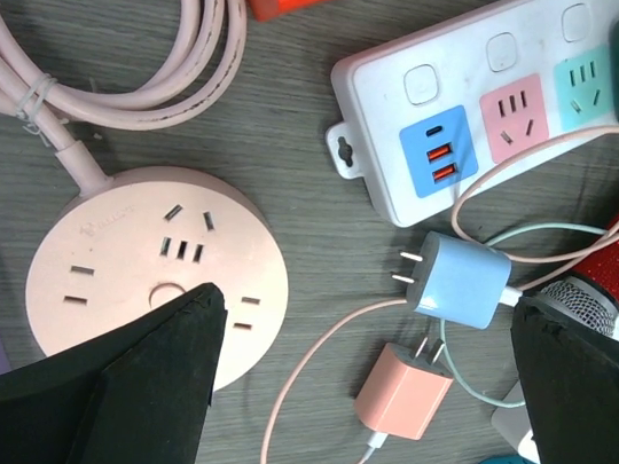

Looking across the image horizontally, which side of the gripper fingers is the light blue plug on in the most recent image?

right

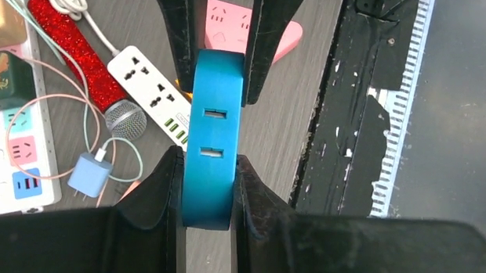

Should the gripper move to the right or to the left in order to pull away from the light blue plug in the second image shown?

right

